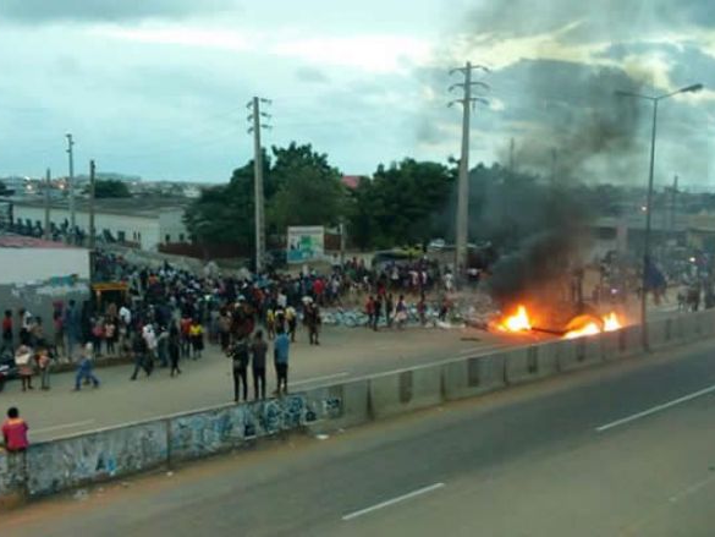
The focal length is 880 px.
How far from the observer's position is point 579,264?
39.3 metres

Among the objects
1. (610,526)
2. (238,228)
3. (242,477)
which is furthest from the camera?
(238,228)

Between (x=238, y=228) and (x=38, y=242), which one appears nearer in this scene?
(x=38, y=242)

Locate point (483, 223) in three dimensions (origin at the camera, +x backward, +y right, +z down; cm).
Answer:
(-5565, 791, -284)

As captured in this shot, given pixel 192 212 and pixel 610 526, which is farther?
pixel 192 212

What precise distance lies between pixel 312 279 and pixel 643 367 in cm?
1392

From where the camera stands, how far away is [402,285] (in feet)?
127

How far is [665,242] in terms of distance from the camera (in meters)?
64.6

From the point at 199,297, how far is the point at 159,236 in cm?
3594

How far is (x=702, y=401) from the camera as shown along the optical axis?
20.0 meters

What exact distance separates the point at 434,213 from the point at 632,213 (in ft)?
43.6

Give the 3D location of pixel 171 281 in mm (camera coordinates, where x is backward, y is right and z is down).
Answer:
(-33019, -6953, 503)

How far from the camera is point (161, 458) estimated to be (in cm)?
1383

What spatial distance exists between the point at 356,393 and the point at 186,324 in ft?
29.2

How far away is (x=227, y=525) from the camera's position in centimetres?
1126

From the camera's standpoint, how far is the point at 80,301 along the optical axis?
26.5 meters

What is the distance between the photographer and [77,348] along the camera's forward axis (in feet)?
80.3

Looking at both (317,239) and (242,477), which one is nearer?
(242,477)

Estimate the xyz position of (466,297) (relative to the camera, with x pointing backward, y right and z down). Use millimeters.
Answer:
(-37647, 4623, 1247)

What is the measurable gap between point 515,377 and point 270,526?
11634mm

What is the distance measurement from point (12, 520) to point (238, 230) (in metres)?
46.5

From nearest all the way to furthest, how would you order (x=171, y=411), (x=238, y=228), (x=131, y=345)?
(x=171, y=411), (x=131, y=345), (x=238, y=228)

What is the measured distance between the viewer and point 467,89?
45.3 m
